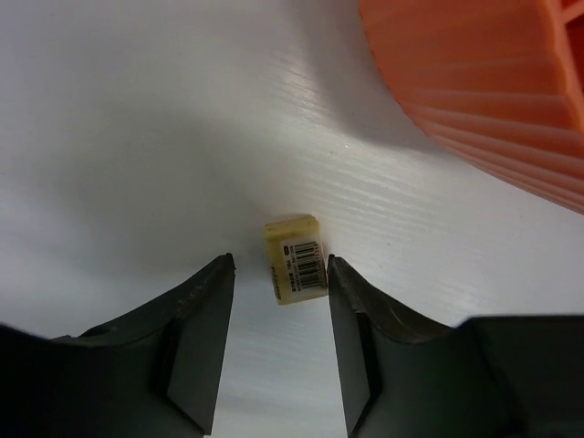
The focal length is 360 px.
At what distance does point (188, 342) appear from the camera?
89mm

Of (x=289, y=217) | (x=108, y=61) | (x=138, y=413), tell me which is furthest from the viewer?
(x=289, y=217)

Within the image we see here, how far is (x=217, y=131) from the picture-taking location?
0.132 m

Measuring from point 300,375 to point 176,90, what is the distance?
5.57 inches

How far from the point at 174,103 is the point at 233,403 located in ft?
0.473

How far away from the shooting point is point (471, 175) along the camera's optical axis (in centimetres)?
15.3

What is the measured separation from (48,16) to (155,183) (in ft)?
0.202

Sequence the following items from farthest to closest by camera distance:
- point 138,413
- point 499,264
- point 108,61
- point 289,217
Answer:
point 499,264, point 289,217, point 108,61, point 138,413

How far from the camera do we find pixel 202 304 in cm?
10.2

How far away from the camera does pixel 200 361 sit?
0.328ft

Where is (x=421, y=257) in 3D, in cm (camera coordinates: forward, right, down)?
(16.4, 5.8, 1.8)

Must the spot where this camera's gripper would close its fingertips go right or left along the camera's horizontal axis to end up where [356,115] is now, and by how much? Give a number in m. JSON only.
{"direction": "right", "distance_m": 0.030}

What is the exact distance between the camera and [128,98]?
4.91 inches

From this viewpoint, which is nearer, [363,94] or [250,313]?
[363,94]

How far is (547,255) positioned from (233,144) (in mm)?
159

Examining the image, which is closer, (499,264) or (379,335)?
(379,335)

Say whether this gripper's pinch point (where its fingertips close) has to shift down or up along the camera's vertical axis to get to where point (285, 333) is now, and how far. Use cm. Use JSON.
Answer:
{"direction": "down", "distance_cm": 3.5}

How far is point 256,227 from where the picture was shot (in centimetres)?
14.8

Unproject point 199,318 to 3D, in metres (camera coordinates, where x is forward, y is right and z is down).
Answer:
(0.099, -0.027, 0.028)

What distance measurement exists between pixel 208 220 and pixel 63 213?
5.4 centimetres

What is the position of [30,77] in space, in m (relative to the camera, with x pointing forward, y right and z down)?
(0.118, -0.089, -0.048)

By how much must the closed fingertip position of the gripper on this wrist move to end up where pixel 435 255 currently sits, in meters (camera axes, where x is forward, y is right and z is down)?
(0.016, 0.072, -0.002)

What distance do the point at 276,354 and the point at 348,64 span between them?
0.132m

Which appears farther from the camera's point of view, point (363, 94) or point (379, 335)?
point (363, 94)

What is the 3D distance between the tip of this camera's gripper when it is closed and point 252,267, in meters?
0.013

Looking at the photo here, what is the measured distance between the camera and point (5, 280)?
0.141 metres

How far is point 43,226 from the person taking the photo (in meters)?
0.136
